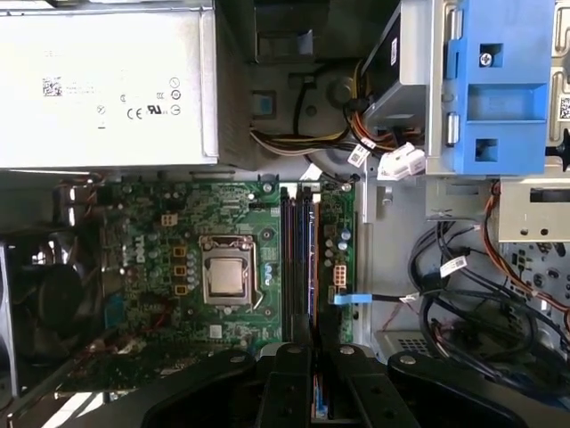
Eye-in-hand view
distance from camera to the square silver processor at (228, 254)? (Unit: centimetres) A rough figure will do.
The camera is 33 centimetres from the square silver processor at (228, 254).
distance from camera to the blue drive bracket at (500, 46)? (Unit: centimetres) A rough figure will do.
The camera is 16 centimetres from the blue drive bracket at (500, 46).
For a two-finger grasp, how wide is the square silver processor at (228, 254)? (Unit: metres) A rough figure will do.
About 0.05 metres, judging by the image.
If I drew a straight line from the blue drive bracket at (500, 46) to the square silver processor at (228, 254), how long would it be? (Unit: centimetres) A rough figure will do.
Around 25 centimetres, point to point.
